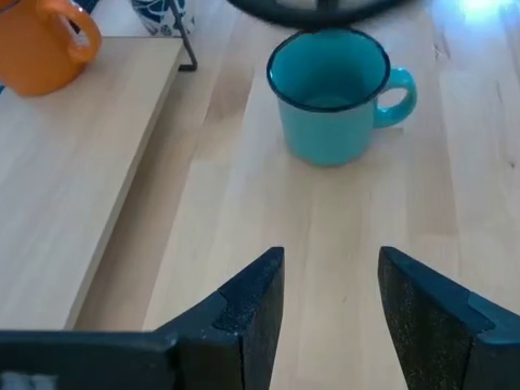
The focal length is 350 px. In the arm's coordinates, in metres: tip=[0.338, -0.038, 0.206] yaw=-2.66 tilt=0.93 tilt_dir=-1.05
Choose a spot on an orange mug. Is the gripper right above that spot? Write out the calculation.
Orange mug: at (18, 39)
Going straight down, the gripper lands at: (324, 362)
Offset right in the picture ≈ -0.296 m
Offset up in the picture ≈ 0.281 m
Picture right, in the arm's axes = (cos(yaw), sin(yaw)) = (cos(-2.66), sin(-2.66)) = (-0.886, -0.463)
Picture up, in the arm's axes = (-sin(yaw), cos(yaw)) = (0.463, -0.886)
Move = offset right × picture right + offset up × picture up = -0.296 × (-0.886, -0.463) + 0.281 × (0.463, -0.886) = (0.392, -0.112) m
New position = tip + move = (0.338, -0.038) + (0.392, -0.112) = (0.730, -0.150) m
Length of the move = √(0.392² + (-0.112)²) = 0.408 m
Lined up (within 0.02 m)? 0.408 ≥ 0.02, so no
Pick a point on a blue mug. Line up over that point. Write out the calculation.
Blue mug: at (332, 74)
Going straight down, the gripper lands at: (324, 362)
Offset right in the picture ≈ 0.019 m
Offset up in the picture ≈ 0.279 m
Picture right, in the arm's axes = (cos(yaw), sin(yaw)) = (cos(-2.66), sin(-2.66)) = (-0.886, -0.463)
Picture up, in the arm's axes = (-sin(yaw), cos(yaw)) = (0.463, -0.886)
Move = offset right × picture right + offset up × picture up = 0.019 × (-0.886, -0.463) + 0.279 × (0.463, -0.886) = (0.112, -0.256) m
New position = tip + move = (0.338, -0.038) + (0.112, -0.256) = (0.450, -0.294) m
Length of the move = √(0.112² + (-0.256)²) = 0.279 m
Lined up to begin with (within 0.02 m)? 0.279 ≥ 0.02, so no
